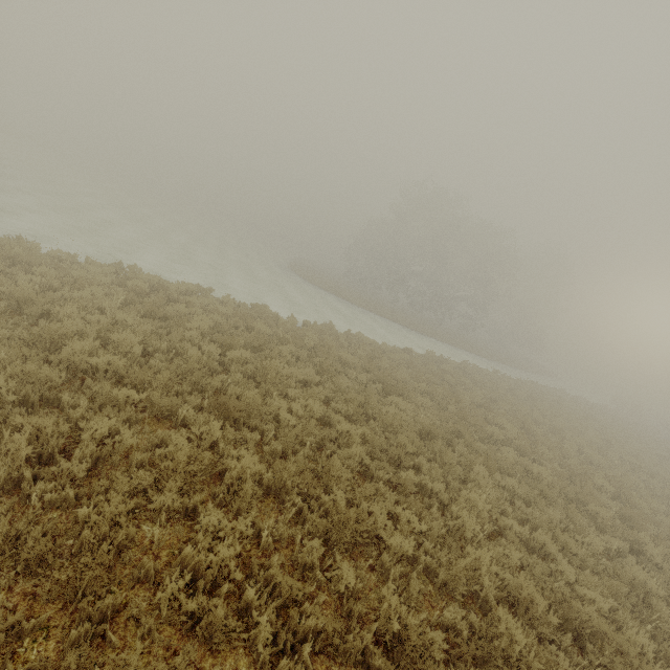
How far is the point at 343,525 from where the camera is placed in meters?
5.08

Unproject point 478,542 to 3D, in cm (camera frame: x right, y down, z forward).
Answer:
(272, 392, 632)

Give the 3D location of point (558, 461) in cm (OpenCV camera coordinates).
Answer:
(826, 466, 1238)

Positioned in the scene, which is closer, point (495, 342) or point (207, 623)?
point (207, 623)

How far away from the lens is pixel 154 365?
293 inches

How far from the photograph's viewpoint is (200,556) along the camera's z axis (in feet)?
12.4

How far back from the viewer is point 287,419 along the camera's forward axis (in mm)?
7074

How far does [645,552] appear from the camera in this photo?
8.52 meters

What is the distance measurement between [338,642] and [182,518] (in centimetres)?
244

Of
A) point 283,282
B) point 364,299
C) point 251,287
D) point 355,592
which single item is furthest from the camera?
point 364,299

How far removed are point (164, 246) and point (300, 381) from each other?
59.3 feet

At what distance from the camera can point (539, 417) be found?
1738 centimetres

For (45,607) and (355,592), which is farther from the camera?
(355,592)

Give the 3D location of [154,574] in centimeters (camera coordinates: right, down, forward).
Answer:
(-204, 270, 378)

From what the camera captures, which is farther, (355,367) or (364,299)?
(364,299)

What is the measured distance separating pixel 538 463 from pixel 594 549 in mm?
4884

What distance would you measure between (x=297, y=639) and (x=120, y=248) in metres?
19.3

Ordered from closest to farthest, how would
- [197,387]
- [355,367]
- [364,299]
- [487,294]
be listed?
[197,387] → [355,367] → [364,299] → [487,294]

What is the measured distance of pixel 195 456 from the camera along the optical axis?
5.07m

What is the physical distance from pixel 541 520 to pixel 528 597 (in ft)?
10.5
